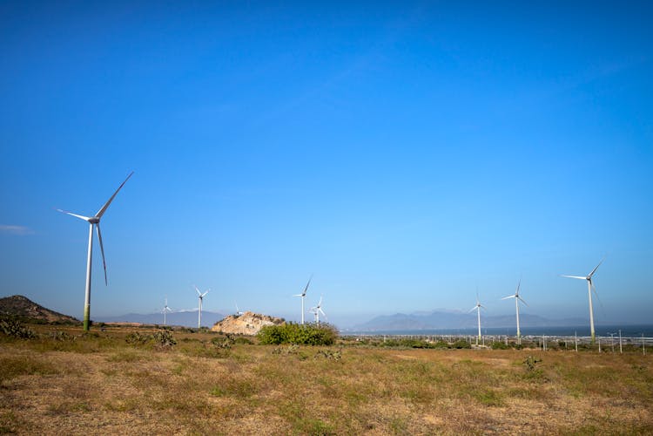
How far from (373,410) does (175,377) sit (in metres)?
10.1

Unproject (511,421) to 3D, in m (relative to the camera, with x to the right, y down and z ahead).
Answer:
(7.07, 7.76, 17.11)

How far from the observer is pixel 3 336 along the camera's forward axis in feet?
94.2

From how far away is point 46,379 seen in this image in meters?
18.7

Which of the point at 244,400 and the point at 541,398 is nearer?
the point at 244,400

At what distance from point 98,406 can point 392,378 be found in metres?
15.3

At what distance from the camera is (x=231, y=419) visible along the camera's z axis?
51.4 feet

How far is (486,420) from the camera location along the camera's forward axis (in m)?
17.1

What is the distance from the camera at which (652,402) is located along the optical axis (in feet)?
68.1

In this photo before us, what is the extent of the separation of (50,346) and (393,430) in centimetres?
2224

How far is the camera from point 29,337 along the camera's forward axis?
97.3ft

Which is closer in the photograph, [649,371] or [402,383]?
[402,383]

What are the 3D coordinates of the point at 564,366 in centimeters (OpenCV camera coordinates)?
(1781, 1110, 3350)

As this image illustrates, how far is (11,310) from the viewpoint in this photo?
7975 centimetres

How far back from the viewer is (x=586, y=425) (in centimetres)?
1619

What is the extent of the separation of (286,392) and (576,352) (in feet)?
147

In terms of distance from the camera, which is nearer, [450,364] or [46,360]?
[46,360]

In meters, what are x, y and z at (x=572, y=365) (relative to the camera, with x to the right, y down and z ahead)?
(19.51, 11.71, 35.53)

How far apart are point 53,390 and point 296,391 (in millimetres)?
9767

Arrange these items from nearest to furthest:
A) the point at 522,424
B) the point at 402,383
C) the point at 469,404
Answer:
1. the point at 522,424
2. the point at 469,404
3. the point at 402,383

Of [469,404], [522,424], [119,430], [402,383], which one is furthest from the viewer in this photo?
[402,383]

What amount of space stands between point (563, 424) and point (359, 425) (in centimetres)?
769

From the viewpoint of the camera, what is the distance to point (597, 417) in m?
17.7
